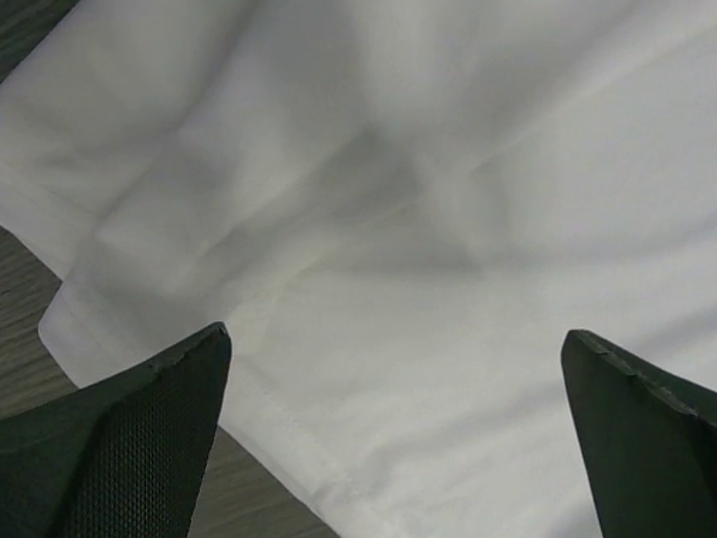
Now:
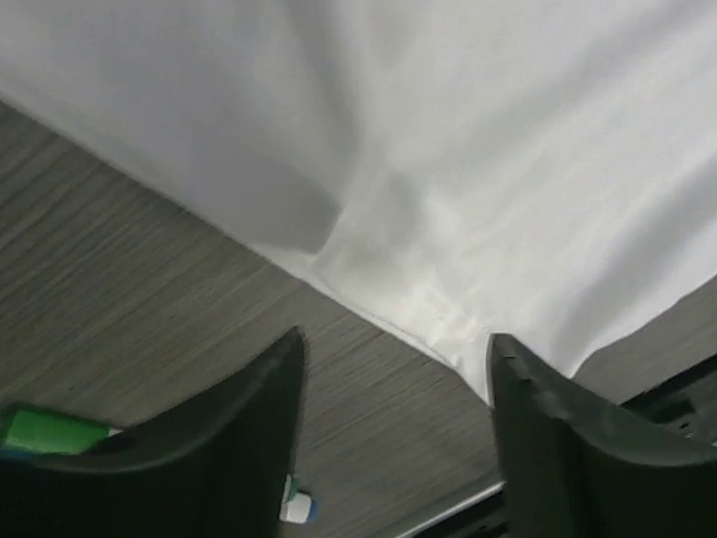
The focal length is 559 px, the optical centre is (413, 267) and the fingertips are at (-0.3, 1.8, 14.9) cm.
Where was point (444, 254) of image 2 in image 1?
[410, 506]
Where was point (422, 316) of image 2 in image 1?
out of view
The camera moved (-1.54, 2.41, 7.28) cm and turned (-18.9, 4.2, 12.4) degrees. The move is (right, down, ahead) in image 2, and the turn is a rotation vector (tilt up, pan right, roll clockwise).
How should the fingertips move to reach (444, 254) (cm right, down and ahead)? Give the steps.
Same point in image 1: (410, 506)
Lens distortion: small
Without the rotation = (410, 506) rotated by (18.9, -4.2, -12.4) degrees = (399, 310)
Shift in y = 310 − 254 = 56 px
Pixels from centre = 310 − 267 = 43 px
Depth = (focal length × move down − pixels from centre × move ahead) / shift = (559 × 2.41 − 43 × 7.28) / 56 = (1347.19 − 313.04) / 56 = 1034.15 / 56 = 18.5 cm
Right of the camera = (x − centre x) × depth / focal length = (444 − 413) × 18.5 / 559 = 1.0 cm
Down from the camera = (y − centre y) × depth / focal length = (254 − 267) × 18.5 / 559 = -0.4 cm
From the fingertips = (right, down, depth) − fingertips = (1.0, -0.4, 18.5) − (-0.3, 1.8, 14.9) = (1.3, -2.2, 3.6) cm
If I closed now, would that point be between the fingertips? no
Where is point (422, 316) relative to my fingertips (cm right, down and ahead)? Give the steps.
Same point in image 1: out of view, so can't triangulate
Estimated depth ≈ 19.9 cm
Right of the camera = (x − centre x) × depth / focal length = (422 − 413) × 19.9 / 559 = 0.3 cm
Down from the camera = (y − centre y) × depth / focal length = (316 − 267) × 19.9 / 559 = 1.7 cm
From the fingertips = (right, down, depth) − fingertips = (0.3, 1.7, 19.9) − (-0.3, 1.8, 14.9) = (0.6, -0.1, 5.0) cm
If I closed now, would that point be between the fingertips? no
